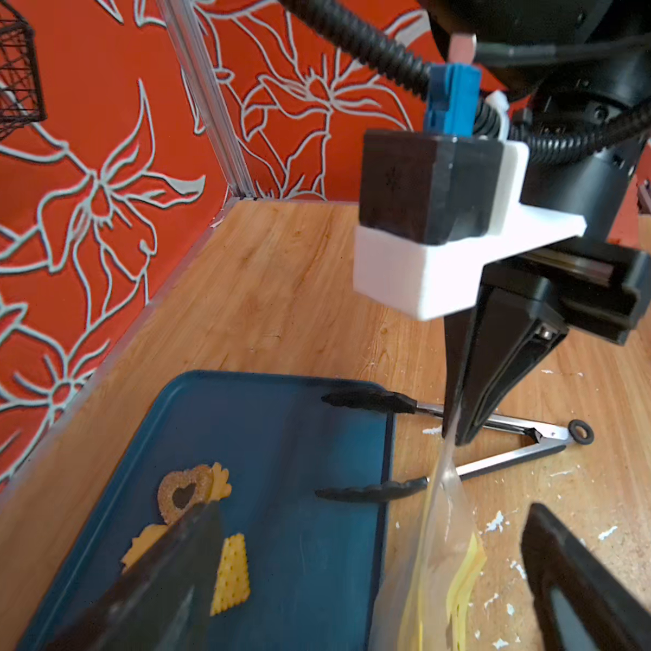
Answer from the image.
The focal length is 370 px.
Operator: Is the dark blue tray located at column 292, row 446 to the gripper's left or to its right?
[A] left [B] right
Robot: A
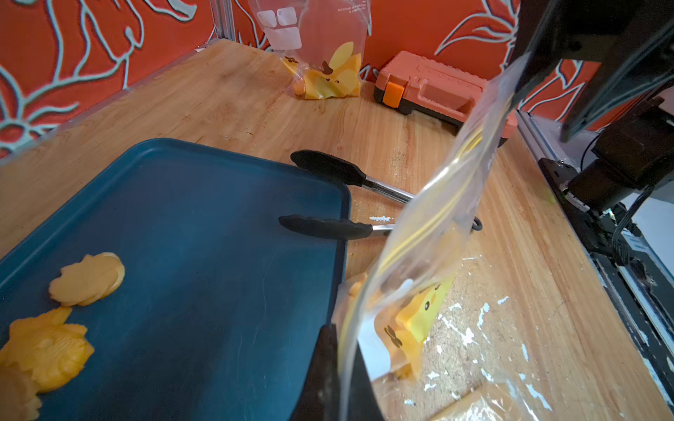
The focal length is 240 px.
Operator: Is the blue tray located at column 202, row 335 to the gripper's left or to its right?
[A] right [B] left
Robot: B
